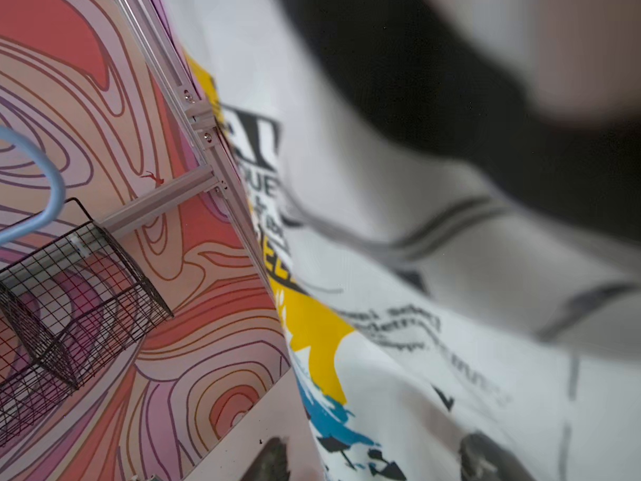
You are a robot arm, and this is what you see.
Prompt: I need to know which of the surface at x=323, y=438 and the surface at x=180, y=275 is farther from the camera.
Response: surface at x=180, y=275

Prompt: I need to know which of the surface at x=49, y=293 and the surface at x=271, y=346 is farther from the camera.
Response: surface at x=271, y=346

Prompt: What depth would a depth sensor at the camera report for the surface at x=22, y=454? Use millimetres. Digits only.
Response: 533

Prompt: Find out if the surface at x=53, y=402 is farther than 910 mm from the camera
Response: No.

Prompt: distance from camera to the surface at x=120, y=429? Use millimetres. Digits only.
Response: 599

